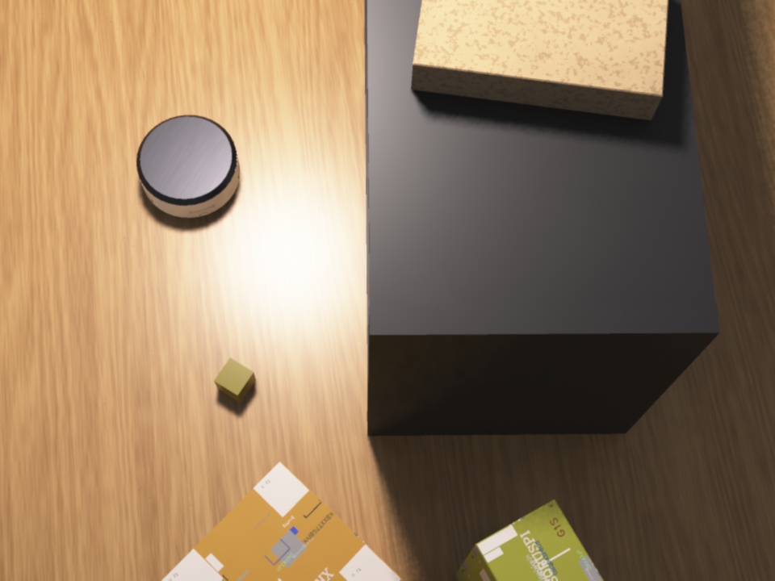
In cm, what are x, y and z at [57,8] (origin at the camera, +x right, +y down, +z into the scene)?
(-30.3, -25.9, 107.9)

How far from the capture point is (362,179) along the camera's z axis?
1.026 m

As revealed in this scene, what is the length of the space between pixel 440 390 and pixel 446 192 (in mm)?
158

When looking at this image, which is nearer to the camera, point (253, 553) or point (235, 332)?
point (253, 553)

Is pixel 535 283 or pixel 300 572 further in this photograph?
pixel 300 572

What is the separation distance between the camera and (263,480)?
0.907 meters

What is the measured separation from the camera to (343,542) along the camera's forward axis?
89.2 cm

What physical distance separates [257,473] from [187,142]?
11.24 inches

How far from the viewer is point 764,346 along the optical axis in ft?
3.220

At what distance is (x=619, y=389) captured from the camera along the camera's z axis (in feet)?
2.698

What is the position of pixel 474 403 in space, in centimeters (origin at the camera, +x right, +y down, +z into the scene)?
(6.3, 8.3, 85.5)

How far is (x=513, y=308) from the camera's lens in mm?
705

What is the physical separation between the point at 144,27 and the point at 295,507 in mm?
467

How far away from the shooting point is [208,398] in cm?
95.6

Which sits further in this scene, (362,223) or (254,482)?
(362,223)

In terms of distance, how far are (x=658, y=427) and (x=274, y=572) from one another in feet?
1.082

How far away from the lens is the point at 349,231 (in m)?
1.009
